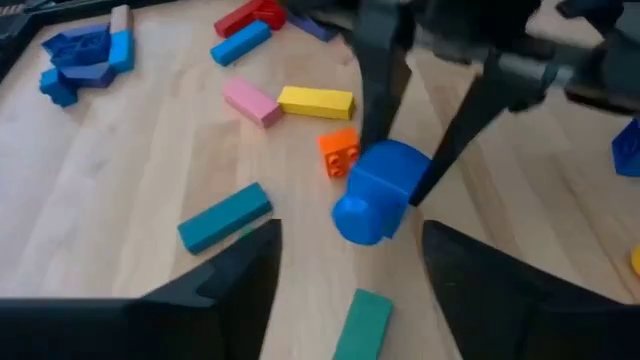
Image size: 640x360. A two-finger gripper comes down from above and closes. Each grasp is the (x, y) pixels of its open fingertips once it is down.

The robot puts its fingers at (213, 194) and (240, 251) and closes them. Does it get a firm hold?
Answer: Yes

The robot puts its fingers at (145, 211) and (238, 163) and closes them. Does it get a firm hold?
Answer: No

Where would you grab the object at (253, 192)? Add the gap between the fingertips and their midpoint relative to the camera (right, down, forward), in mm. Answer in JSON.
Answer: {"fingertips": [[218, 199], [239, 242]], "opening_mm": 47, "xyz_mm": [-76, 30, 262]}

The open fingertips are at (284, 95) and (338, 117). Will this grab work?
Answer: No

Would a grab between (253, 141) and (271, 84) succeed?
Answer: Yes

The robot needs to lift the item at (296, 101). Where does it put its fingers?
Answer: [[256, 144], [292, 80]]

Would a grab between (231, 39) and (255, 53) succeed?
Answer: Yes

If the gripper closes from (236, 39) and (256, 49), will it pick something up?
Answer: Yes

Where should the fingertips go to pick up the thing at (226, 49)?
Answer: [[210, 63], [271, 29]]

